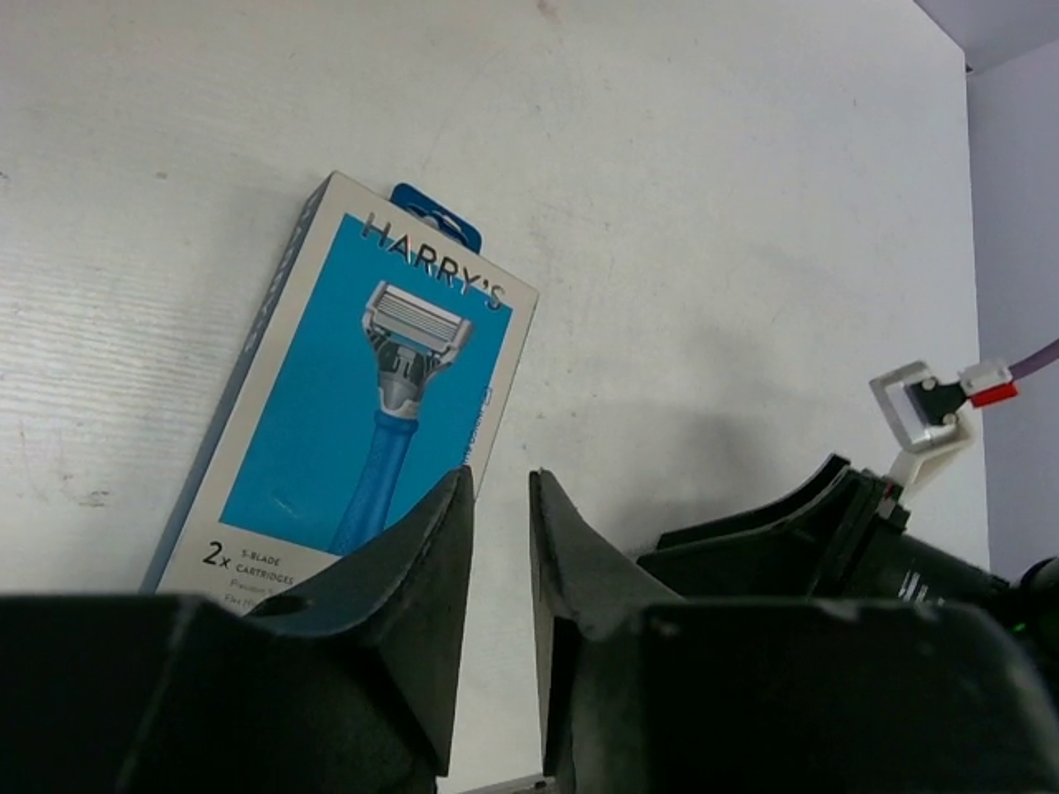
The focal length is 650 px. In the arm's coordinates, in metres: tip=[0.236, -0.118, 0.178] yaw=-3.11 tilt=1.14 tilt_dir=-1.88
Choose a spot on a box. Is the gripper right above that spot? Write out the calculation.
Box: pixel (369, 384)
Where the gripper would land: (319, 485)
Gap right in the picture ≈ 0.018 m
Gap up in the picture ≈ 0.041 m
Picture right, in the arm's axes = (cos(yaw), sin(yaw)) = (cos(-3.11), sin(-3.11)) = (-1.000, -0.032)
Picture up, in the arm's axes = (-sin(yaw), cos(yaw)) = (0.032, -1.000)
Move = gap right × picture right + gap up × picture up = 0.018 × (-1.000, -0.032) + 0.041 × (0.032, -1.000) = (-0.017, -0.042) m
Target = tip + move = (0.236, -0.118) + (-0.017, -0.042) = (0.219, -0.160) m
Distance to move = √((-0.017)² + (-0.042)²) = 0.045 m
Lined up (within 0.02 m)? 0.045 ≥ 0.02, so no
